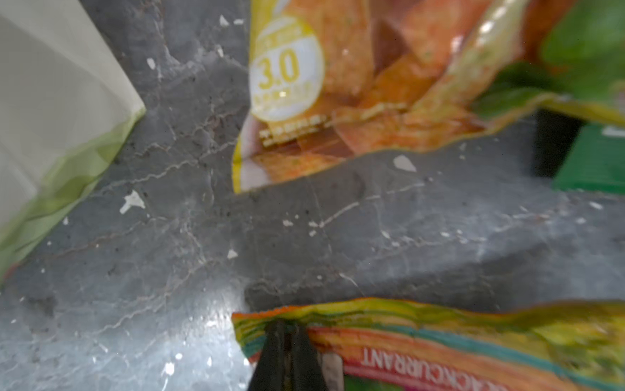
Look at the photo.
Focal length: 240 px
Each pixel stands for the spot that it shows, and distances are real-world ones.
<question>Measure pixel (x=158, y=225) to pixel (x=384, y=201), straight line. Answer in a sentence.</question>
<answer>The distance is about 0.093 meters.</answer>
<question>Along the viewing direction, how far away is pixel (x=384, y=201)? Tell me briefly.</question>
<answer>Roughly 0.098 meters.</answer>
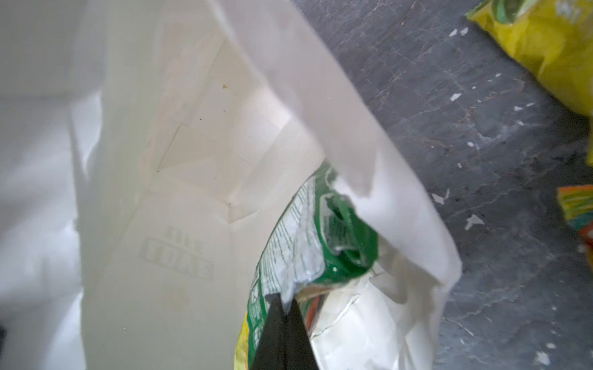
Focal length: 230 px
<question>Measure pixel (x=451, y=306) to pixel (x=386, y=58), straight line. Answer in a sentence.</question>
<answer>The distance is about 0.206 meters.</answer>
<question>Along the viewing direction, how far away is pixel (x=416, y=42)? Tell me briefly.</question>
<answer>Roughly 0.208 meters.</answer>
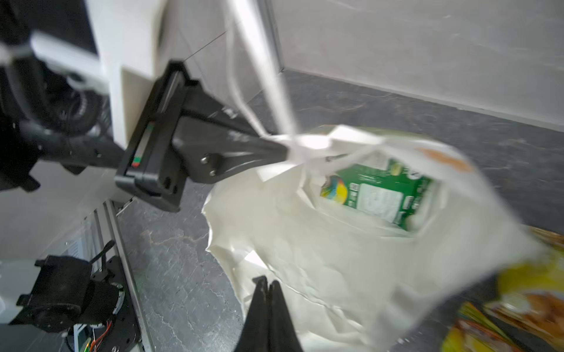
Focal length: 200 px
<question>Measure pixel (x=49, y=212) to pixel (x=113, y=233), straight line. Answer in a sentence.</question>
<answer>The distance is about 0.194 meters.</answer>
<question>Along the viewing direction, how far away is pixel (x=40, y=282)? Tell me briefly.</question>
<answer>Roughly 0.283 meters.</answer>
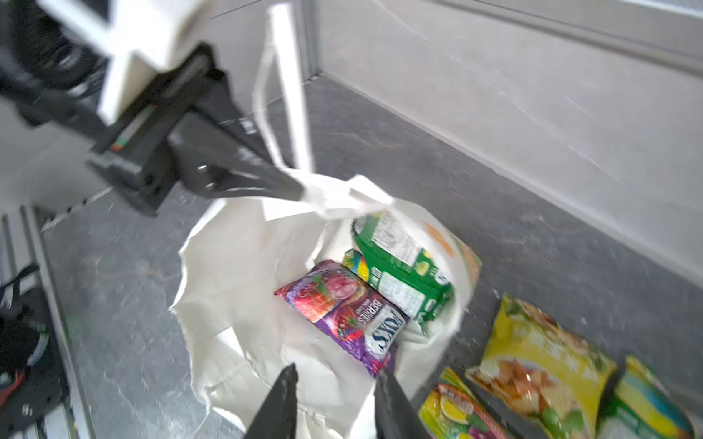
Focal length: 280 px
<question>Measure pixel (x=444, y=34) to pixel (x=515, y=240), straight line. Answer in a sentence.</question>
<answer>The distance is about 0.368 meters.</answer>
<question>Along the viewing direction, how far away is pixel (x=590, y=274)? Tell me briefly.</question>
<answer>Roughly 0.432 meters.</answer>
